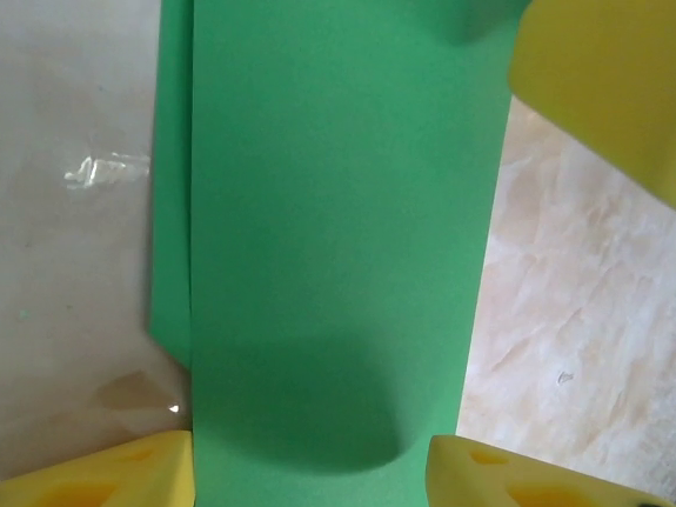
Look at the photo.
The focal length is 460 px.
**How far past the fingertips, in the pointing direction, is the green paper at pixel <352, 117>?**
2.8 centimeters ahead.

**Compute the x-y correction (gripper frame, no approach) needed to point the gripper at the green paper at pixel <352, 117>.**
Move 0.8 centimeters to the right and 6.2 centimeters up.

